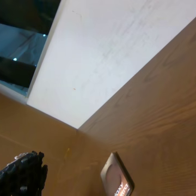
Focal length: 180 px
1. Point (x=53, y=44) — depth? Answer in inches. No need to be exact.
The camera is 30 in from point (x=53, y=44).
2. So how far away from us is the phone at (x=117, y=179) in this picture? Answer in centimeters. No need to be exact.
The phone at (x=117, y=179) sits about 42 cm away.
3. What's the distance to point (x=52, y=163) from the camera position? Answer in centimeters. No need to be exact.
About 101 cm from the camera.
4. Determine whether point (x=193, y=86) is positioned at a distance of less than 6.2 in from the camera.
nope
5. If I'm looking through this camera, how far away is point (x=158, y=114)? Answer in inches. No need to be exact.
Depth: 16 in.
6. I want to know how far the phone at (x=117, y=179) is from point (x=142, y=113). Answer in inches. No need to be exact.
Best guess: 7 in.
